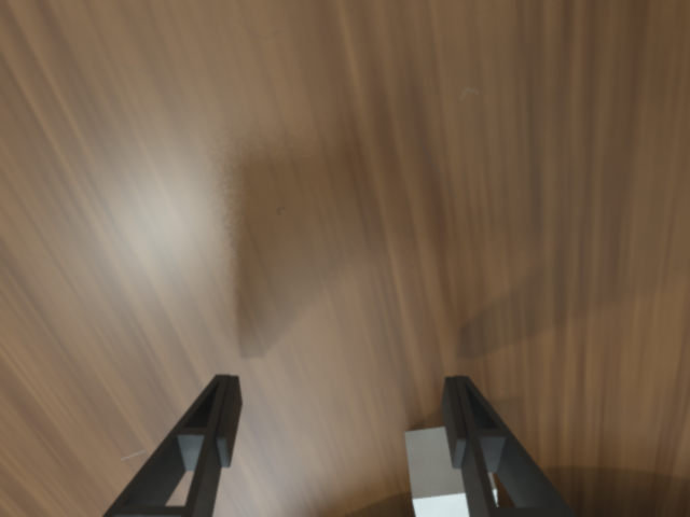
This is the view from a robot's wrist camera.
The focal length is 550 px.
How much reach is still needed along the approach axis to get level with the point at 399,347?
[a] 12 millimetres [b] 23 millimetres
[a] 12 millimetres
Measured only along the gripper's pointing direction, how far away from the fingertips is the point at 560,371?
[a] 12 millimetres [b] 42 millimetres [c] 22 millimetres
[a] 12 millimetres
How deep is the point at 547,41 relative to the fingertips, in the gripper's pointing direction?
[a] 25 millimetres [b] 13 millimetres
[b] 13 millimetres
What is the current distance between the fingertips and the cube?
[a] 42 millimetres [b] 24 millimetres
[a] 42 millimetres
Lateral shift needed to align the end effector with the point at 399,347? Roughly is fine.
right: 16 millimetres
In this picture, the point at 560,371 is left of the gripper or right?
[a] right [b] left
[a] right
